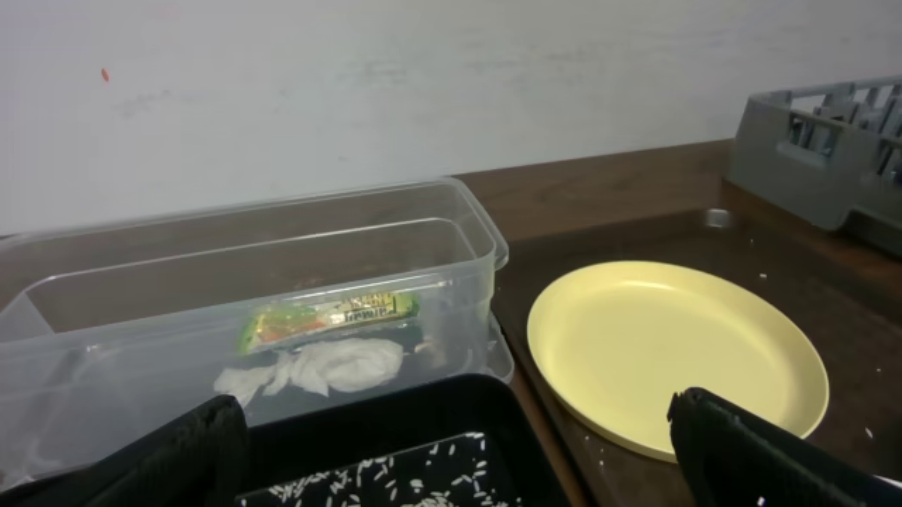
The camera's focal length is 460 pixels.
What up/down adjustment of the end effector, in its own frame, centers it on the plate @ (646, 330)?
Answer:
5.1 in down
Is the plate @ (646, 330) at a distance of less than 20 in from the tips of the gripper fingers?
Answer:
yes
